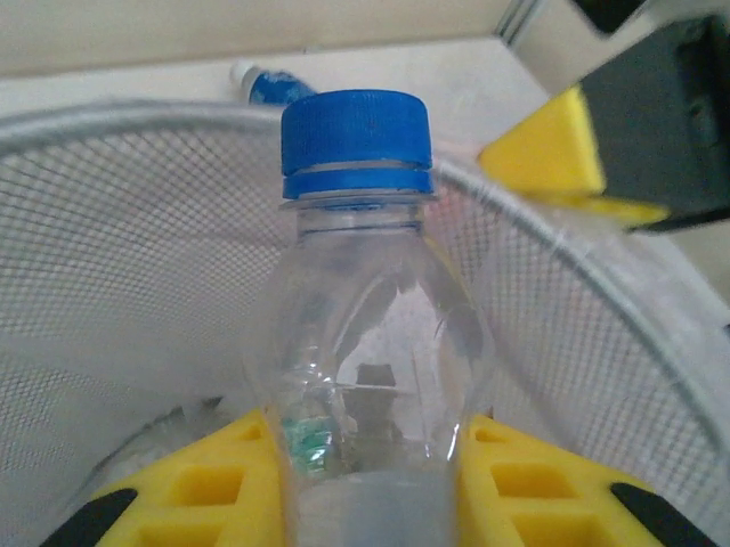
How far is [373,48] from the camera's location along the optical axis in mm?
642

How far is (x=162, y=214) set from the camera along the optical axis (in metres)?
0.17

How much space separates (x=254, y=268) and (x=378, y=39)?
595mm

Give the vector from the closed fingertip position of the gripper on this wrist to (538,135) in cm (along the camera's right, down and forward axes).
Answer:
(5.4, -7.9, 5.0)

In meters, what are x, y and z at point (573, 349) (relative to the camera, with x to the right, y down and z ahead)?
(0.075, 0.028, 0.161)

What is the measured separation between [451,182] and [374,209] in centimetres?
8.8

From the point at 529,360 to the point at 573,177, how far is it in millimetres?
78

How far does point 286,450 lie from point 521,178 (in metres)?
0.12

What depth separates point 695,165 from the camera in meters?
0.14

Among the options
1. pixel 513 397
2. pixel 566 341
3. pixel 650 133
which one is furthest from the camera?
pixel 513 397

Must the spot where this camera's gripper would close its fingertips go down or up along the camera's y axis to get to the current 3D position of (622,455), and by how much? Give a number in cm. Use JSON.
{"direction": "down", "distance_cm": 2.7}

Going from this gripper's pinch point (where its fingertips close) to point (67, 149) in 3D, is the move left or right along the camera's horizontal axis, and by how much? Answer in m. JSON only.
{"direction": "left", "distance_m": 0.090}

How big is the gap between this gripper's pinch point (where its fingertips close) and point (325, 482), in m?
0.03

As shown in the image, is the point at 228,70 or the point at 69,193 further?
the point at 228,70

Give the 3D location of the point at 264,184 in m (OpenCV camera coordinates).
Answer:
(-0.041, -0.036, 0.180)

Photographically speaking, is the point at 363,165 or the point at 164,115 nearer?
the point at 363,165

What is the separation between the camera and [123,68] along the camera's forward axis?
0.49 meters

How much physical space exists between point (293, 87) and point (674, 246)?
1.835ft

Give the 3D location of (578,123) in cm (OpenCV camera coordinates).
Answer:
(6.5, -4.5, 13.6)

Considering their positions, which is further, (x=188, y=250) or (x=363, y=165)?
(x=188, y=250)

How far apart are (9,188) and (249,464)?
115mm

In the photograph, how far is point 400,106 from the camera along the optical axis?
0.289 ft

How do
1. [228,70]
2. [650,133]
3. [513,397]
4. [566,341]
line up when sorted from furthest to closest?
[228,70], [513,397], [566,341], [650,133]

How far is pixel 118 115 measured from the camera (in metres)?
0.14

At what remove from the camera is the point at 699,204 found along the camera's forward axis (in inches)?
5.27

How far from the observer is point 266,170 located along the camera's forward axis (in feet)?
0.57

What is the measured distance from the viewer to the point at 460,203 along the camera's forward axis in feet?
0.56
